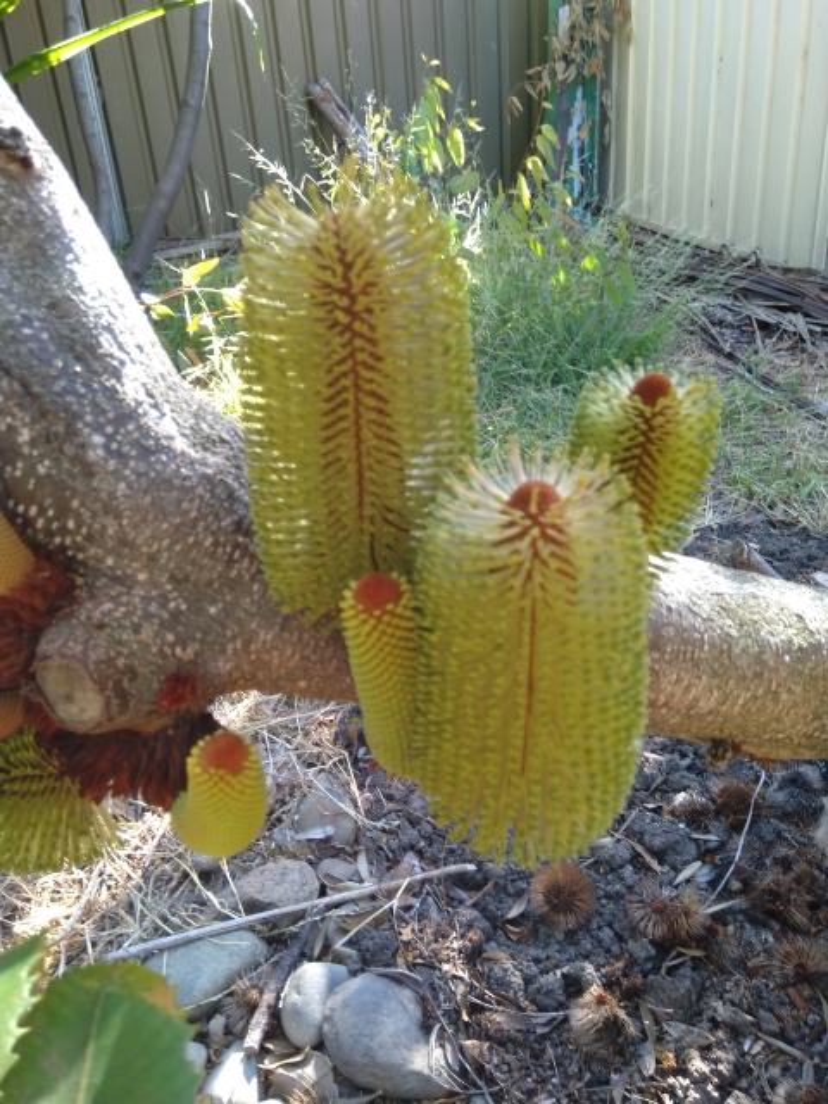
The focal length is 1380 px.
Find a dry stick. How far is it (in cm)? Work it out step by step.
Position in the image: (285, 911)
Endpoints: (102, 959), (475, 866)
Size in pixels = √((475 − 102)² + (959 − 866)²) = 384 px
Actual size ≈ 34.1 cm
Depth = focal length × actual size ÷ size in pixels = 1380 × 34.1 ÷ 384 = 122.5 cm
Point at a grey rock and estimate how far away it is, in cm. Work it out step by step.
Position in the image: (382, 1039)
Endpoints: (338, 987), (432, 1099)
Size in pixels = √((432 − 338)² + (1099 − 987)²) = 146 px
Actual size ≈ 11.6 cm
Depth = focal length × actual size ÷ size in pixels = 1380 × 11.6 ÷ 146 = 109.6 cm
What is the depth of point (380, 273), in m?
0.59
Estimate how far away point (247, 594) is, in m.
0.68
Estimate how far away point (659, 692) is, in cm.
74.2
